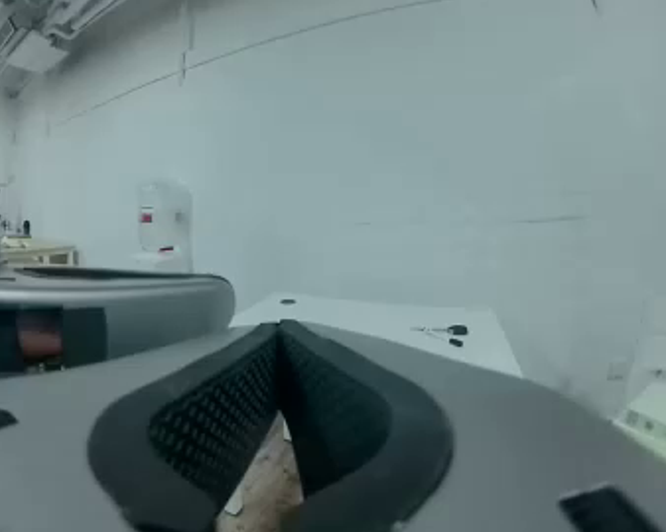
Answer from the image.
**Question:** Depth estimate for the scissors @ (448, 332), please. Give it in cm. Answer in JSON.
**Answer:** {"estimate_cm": 97.8}

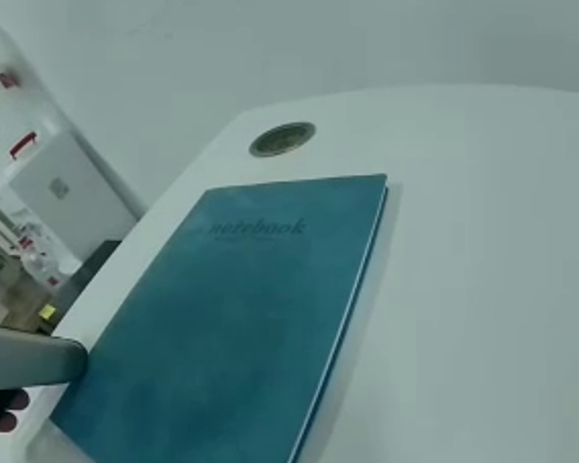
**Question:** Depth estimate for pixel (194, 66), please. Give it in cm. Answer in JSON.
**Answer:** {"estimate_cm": 64.6}

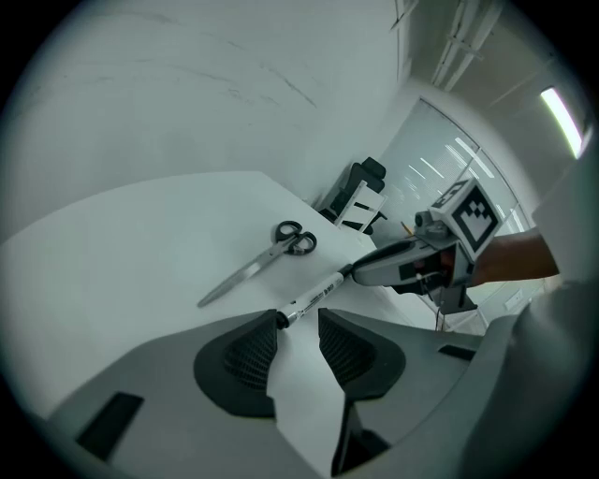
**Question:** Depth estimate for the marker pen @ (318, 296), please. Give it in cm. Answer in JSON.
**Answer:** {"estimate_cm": 13.2}

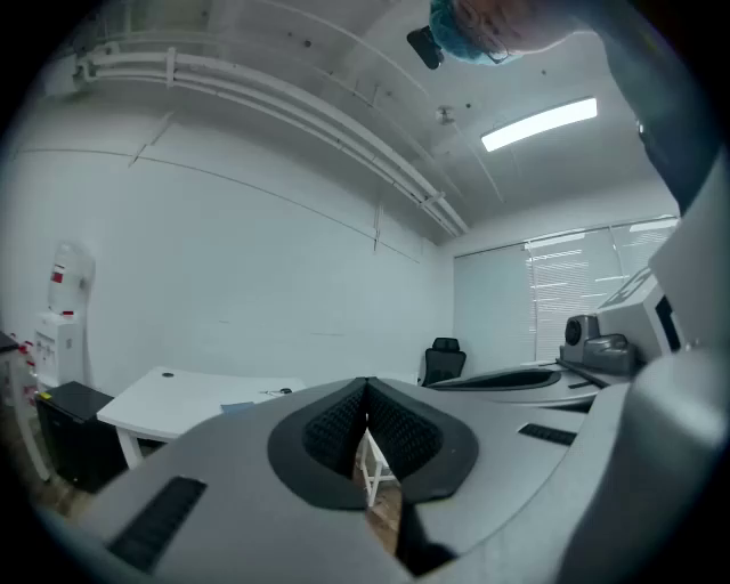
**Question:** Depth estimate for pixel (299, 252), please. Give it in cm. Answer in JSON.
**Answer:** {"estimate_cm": 139.8}

